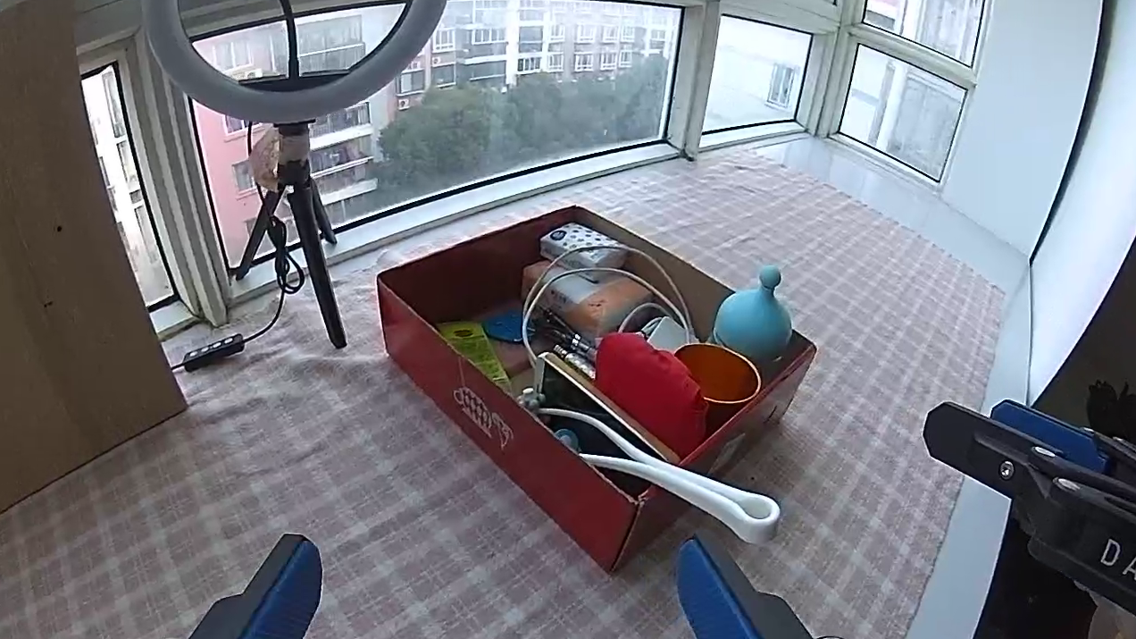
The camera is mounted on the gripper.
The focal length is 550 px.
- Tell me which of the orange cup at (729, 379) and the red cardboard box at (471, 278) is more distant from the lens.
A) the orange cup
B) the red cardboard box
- B
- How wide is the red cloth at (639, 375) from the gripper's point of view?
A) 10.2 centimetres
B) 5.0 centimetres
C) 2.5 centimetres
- B
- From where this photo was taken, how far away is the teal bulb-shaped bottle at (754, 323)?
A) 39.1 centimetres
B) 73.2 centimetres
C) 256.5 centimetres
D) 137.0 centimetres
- A
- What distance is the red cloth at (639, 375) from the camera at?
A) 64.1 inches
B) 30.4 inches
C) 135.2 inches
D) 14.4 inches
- D
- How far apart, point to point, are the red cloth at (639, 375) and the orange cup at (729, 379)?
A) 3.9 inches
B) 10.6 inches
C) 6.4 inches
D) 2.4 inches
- A
